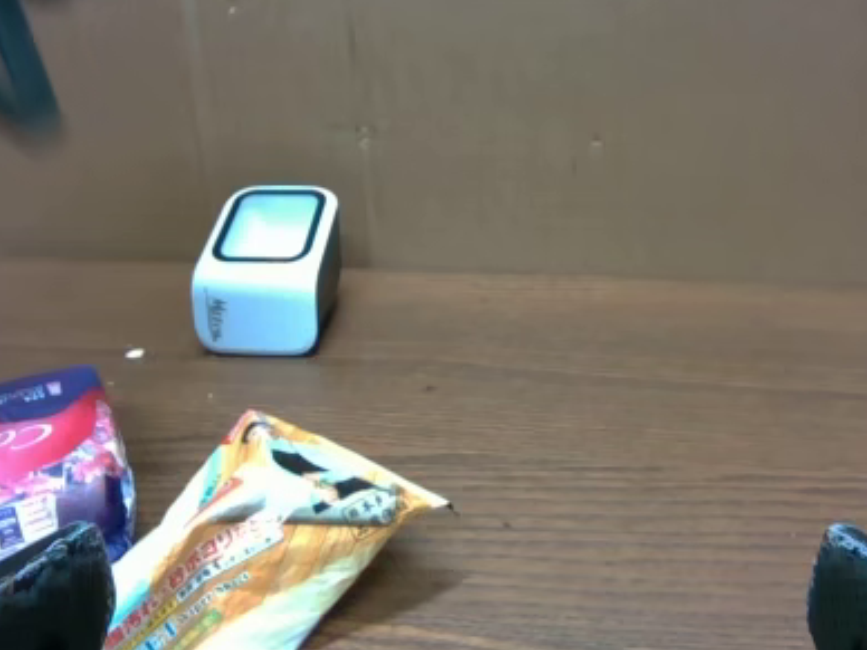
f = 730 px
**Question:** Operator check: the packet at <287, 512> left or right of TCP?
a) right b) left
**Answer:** b

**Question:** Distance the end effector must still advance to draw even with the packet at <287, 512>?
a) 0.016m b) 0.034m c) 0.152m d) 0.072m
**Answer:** c

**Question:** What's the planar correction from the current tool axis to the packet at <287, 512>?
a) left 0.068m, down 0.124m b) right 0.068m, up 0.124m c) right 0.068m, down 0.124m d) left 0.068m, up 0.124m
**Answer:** a

